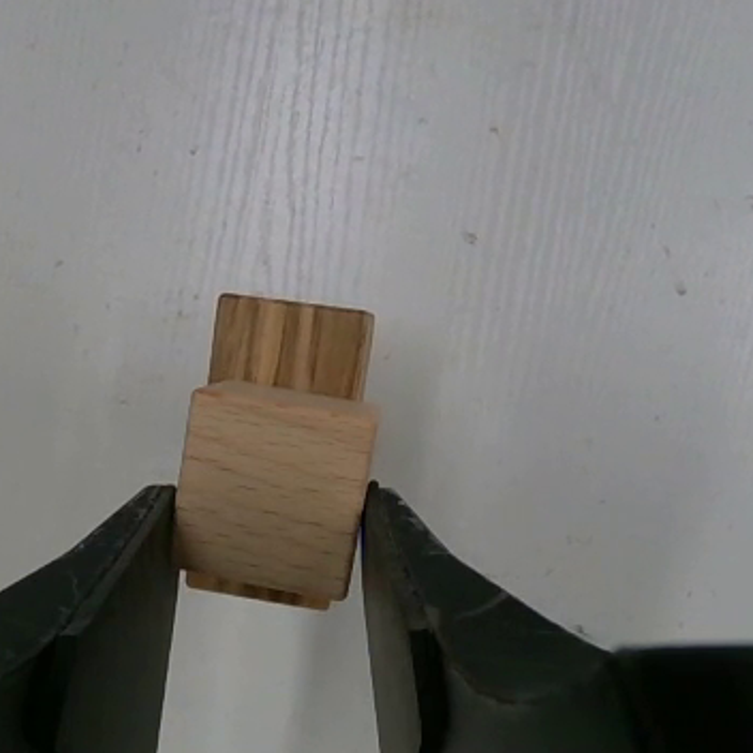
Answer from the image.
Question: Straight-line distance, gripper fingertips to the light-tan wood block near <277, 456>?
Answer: 21 millimetres

